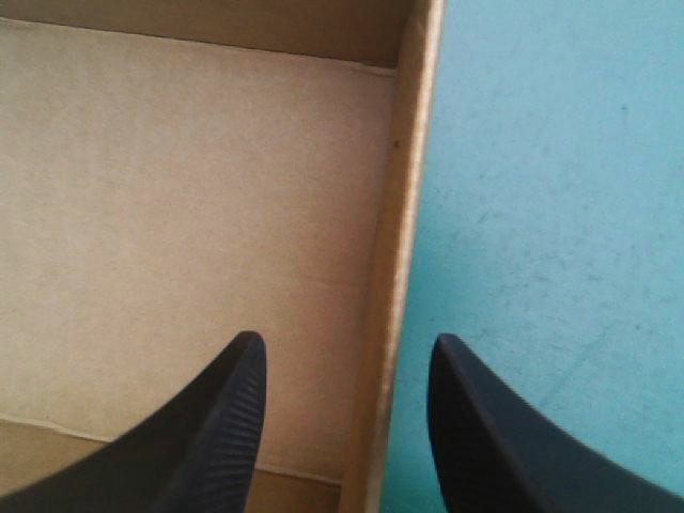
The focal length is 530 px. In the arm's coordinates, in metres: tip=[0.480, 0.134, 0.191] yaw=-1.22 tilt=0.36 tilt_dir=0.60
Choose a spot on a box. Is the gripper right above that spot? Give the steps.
Box: at (212, 159)
Spot straight below the gripper: (365, 306)
Gap right in the image ≈ -0.065 m
Gap up in the image ≈ 0.060 m
Image right, in the arm's axes = (cos(yaw), sin(yaw)) = (cos(-1.22), sin(-1.22)) = (0.344, -0.939)
Image up, in the arm's axes = (-sin(yaw), cos(yaw)) = (0.939, 0.344)
Move = gap right * image right + gap up * image up = -0.065 * (0.344, -0.939) + 0.060 * (0.939, 0.344) = (0.034, 0.082) m
New position = tip + move = (0.480, 0.134) + (0.034, 0.082) = (0.514, 0.216) m
Distance to move = sqrt(0.034^2 + 0.082^2) = 0.089 m
Lined up (within 0.02 m)? 0.089 >= 0.02, so no
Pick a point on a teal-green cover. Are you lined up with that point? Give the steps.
Teal-green cover: at (549, 253)
Spot straight below the gripper: (365, 306)
Gap right in the image ≈ 0.073 m
Gap up in the image ≈ 0.023 m
Image right, in the arm's axes = (cos(yaw), sin(yaw)) = (cos(-1.22), sin(-1.22)) = (0.344, -0.939)
Image up, in the arm's axes = (-sin(yaw), cos(yaw)) = (0.939, 0.344)
Move = gap right * image right + gap up * image up = 0.073 * (0.344, -0.939) + 0.023 * (0.939, 0.344) = (0.047, -0.061) m
New position = tip + move = (0.480, 0.134) + (0.047, -0.061) = (0.527, 0.073) m
Distance to move = sqrt(0.047^2 + (-0.061)^2) = 0.077 m
Lined up (within 0.02 m)? 0.077 >= 0.02, so no
